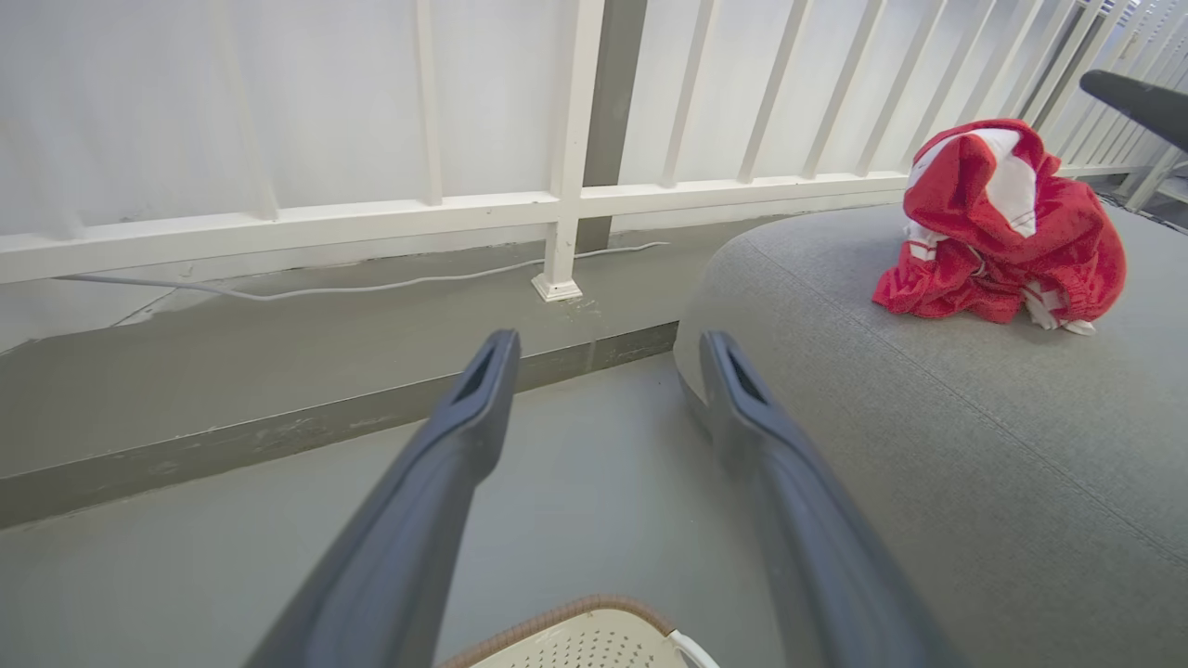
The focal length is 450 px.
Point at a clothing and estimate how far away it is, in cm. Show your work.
Position in the image: (993, 224)
Edges: (995, 322), (1017, 120)
Size in pixels = √((1017 − 995)² + (322 − 120)²) = 203 px
Physical size ≈ 17.4 cm
Distance = focal length × physical size ÷ size in pixels = 450 × 17.4 ÷ 203 = 38.6 cm
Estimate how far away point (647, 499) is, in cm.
59.8
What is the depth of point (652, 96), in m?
0.91
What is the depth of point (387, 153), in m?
0.79
